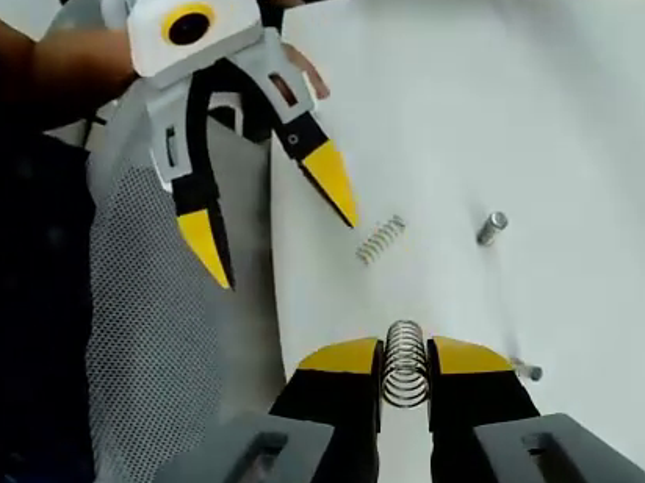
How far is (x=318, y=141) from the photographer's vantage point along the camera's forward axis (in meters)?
0.180

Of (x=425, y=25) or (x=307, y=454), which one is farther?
(x=425, y=25)

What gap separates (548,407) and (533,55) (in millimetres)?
417

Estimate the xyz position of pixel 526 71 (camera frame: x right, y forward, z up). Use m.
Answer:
(0.245, 0.312, 0.208)

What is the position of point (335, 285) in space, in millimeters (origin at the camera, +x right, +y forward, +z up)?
(11, 300, -40)

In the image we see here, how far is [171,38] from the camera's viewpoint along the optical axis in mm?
133

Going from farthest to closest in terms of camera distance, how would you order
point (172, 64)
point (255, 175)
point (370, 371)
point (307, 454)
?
point (255, 175)
point (172, 64)
point (370, 371)
point (307, 454)

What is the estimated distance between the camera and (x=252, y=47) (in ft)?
0.574

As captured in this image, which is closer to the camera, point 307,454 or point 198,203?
point 307,454

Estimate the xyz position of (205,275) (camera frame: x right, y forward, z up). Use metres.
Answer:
(-0.111, 0.302, -0.034)

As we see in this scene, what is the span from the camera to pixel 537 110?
29.5cm

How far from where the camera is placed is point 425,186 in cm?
30.5

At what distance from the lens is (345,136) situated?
13.51 inches

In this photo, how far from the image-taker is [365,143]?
1.098ft

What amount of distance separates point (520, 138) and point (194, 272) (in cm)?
35.3

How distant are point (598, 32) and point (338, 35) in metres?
0.416

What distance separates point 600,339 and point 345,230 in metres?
0.269

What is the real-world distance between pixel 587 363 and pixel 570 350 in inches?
0.96

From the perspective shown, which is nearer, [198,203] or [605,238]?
[198,203]

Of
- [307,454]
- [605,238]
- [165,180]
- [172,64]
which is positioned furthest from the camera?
[605,238]

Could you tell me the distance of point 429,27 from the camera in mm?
367

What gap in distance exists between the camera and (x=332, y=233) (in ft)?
1.035

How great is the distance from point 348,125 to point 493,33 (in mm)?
250
